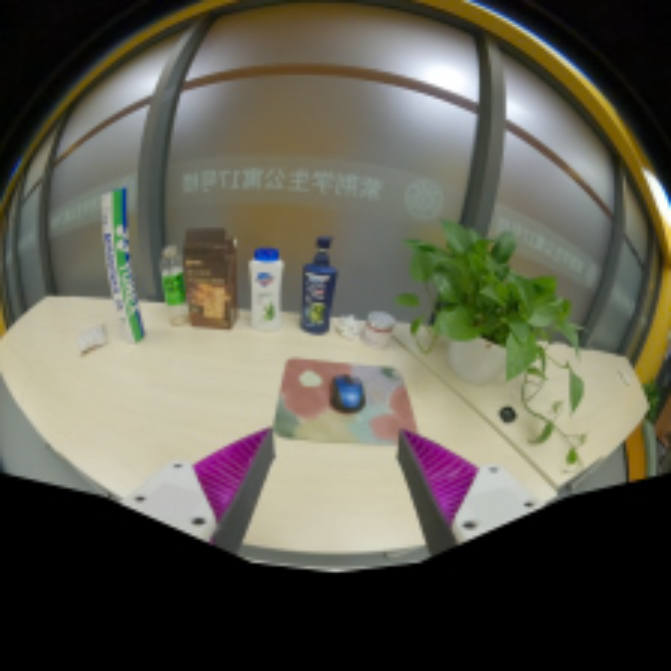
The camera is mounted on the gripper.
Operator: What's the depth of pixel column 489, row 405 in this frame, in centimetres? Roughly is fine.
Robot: 52 cm
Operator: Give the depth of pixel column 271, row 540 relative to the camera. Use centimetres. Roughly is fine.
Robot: 26 cm
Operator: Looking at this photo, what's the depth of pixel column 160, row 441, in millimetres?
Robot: 341 mm
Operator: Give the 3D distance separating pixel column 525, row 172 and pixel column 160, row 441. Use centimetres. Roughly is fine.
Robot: 121 cm
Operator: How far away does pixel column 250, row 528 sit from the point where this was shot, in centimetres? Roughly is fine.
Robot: 26 cm
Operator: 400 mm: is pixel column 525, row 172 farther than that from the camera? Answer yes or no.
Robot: yes
